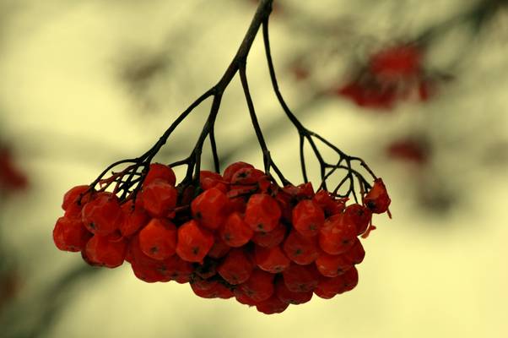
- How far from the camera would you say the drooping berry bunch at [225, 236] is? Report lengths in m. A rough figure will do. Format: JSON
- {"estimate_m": 0.24}
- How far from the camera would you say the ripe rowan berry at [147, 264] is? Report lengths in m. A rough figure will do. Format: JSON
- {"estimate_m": 0.25}
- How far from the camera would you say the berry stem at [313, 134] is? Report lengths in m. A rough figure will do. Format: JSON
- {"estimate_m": 0.26}
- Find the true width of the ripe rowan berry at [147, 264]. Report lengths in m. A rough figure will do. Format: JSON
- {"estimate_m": 0.01}
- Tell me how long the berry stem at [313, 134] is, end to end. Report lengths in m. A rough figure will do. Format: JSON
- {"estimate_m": 0.04}
